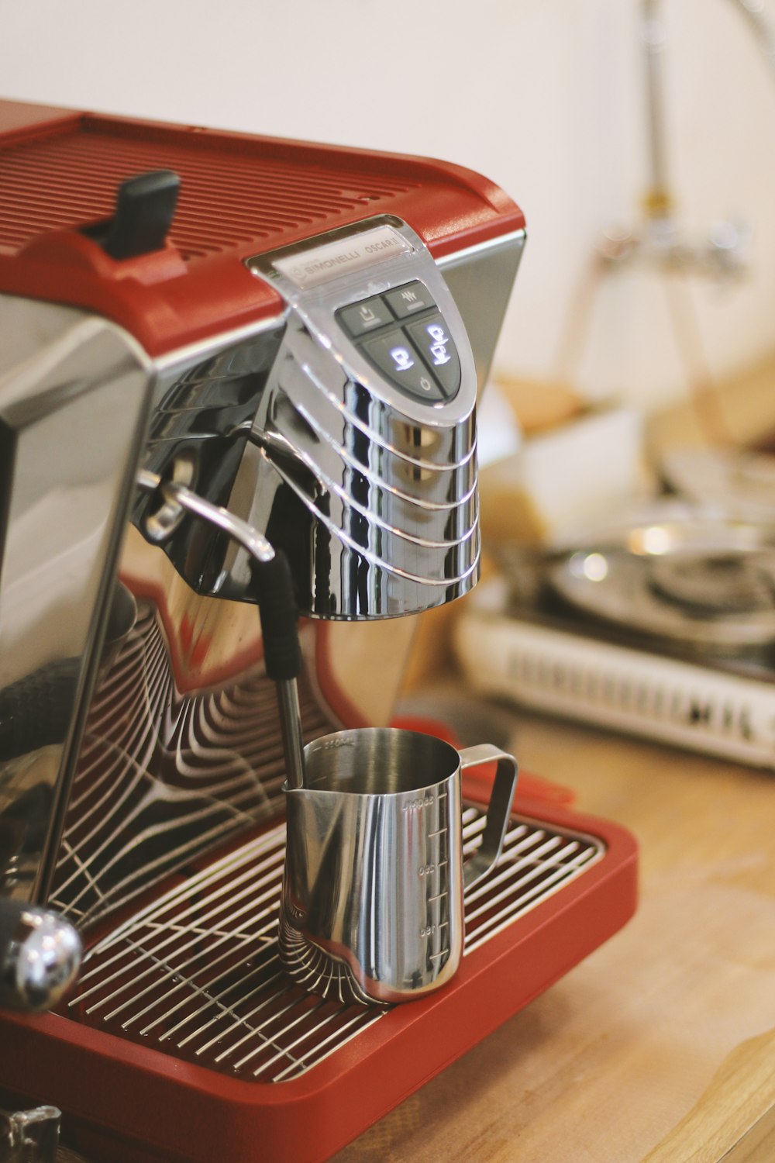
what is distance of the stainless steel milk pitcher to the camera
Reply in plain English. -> 39.3 inches, roughly.
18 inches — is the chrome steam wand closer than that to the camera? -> No
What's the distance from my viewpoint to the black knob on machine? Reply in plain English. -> Its depth is about 34.5 inches.
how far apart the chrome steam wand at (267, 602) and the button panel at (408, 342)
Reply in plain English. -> Just about 5.3 inches.
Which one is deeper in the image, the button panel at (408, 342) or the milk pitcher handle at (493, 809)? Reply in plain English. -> The milk pitcher handle is further.
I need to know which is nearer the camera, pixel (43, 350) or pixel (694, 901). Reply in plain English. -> Closer: pixel (43, 350)
